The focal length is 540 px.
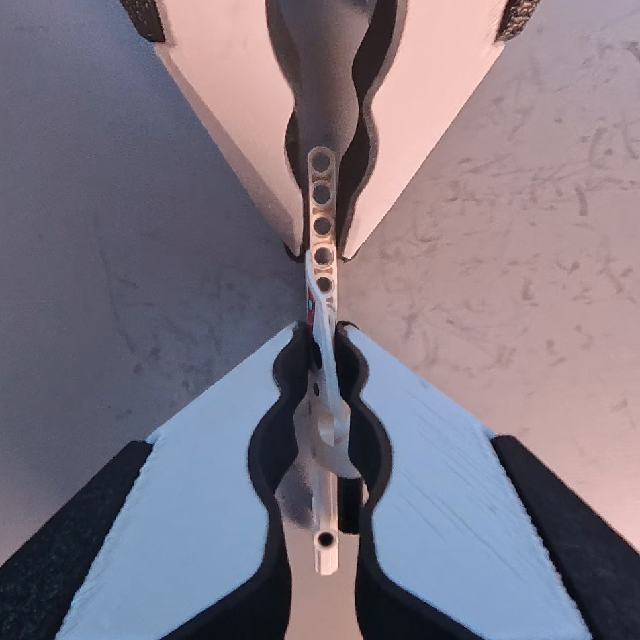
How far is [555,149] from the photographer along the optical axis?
15.5 centimetres

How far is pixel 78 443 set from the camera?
0.177 metres

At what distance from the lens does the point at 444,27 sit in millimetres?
105

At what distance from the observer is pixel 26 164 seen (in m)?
0.175

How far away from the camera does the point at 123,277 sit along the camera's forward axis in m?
0.172

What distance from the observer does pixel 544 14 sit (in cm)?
15.4

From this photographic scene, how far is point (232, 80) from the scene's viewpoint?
10.9cm

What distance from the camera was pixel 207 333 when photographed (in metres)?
0.170

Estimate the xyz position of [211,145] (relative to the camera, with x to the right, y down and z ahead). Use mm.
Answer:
(-31, -49, 167)

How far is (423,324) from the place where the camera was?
161mm
